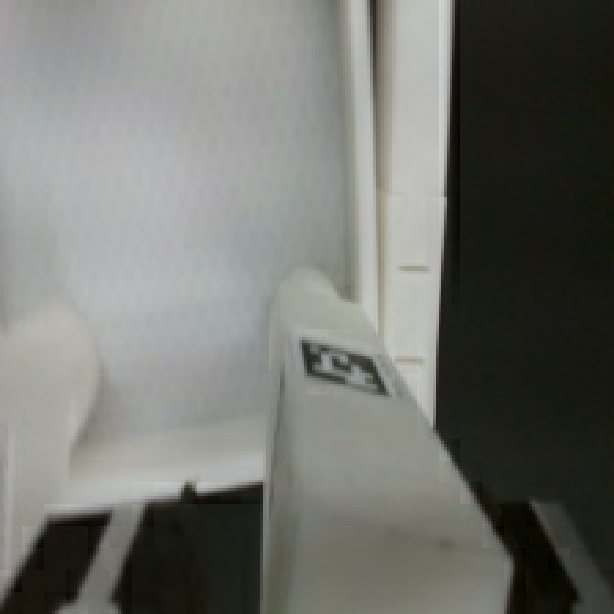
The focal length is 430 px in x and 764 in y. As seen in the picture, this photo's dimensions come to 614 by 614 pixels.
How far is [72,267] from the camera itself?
0.178 meters

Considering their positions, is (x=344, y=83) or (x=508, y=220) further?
(x=508, y=220)

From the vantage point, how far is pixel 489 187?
19.3 cm

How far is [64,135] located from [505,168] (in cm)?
18.5

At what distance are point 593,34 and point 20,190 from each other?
0.244m

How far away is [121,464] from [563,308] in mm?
194

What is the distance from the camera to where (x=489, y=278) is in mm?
197

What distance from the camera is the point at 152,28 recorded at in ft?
0.559

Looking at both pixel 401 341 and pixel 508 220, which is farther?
pixel 508 220

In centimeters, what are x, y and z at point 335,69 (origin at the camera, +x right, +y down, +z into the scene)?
(1.0, -5.4, 17.9)

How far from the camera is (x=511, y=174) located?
0.633 ft

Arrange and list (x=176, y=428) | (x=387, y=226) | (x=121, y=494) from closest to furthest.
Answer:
(x=121, y=494) → (x=387, y=226) → (x=176, y=428)

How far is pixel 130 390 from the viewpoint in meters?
0.186

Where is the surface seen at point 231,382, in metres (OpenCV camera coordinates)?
(-0.035, 0.020, 0.190)

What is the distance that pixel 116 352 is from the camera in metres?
0.184

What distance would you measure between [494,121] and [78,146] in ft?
0.570

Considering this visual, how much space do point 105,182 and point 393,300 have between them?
0.389 feet

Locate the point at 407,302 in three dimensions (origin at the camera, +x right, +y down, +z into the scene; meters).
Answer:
(0.038, 0.000, 0.171)

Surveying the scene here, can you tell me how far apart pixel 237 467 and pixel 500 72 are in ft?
0.480

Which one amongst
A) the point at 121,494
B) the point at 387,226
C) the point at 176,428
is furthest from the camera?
the point at 176,428

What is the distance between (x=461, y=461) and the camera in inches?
8.14

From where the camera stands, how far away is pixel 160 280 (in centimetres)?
18.2
